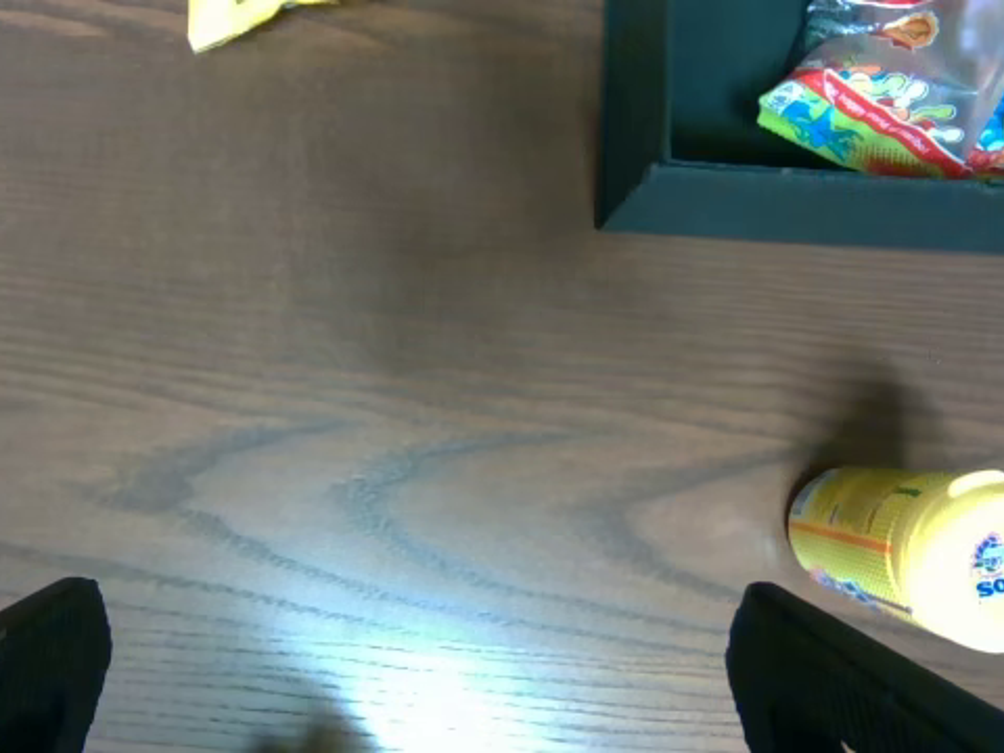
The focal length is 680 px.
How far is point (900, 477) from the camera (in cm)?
25.0
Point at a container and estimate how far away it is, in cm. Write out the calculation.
Position in the image: (944, 546)
Edges: (931, 629), (934, 472)
Apparent size = sqrt((934 - 931)^2 + (629 - 472)^2) = 157 px
Physical size: about 5.2 cm
Distance from the camera = focal length * physical size / apparent size = 680 * 5.2 / 157 = 22.5 cm
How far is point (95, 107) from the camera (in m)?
0.323
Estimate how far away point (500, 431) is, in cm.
30.8
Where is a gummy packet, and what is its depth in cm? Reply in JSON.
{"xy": [906, 101], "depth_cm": 26.8}
